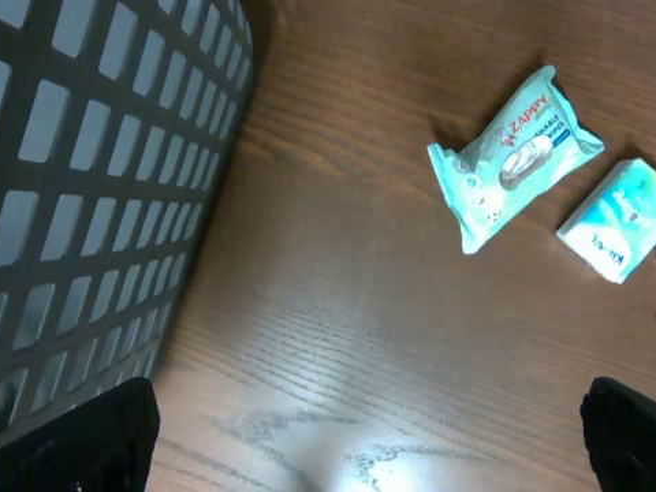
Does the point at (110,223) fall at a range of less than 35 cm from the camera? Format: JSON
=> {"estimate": true}
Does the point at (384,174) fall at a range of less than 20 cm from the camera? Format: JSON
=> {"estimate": false}
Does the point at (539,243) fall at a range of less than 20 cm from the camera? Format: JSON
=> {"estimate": false}
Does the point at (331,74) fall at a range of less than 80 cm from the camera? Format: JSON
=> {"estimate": true}
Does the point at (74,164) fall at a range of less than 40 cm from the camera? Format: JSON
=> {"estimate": true}
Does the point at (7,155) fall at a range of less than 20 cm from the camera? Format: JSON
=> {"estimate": true}
